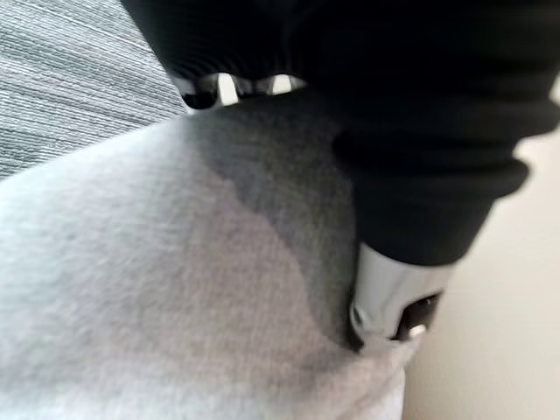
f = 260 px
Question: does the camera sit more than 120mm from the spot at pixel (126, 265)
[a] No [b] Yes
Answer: a

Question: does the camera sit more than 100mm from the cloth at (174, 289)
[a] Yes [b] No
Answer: b

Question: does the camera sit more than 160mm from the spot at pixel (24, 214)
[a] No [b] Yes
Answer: a

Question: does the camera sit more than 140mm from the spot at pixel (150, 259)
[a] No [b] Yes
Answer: a

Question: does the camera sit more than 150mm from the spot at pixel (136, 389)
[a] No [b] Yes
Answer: a

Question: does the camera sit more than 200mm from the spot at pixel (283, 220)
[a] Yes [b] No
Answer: b

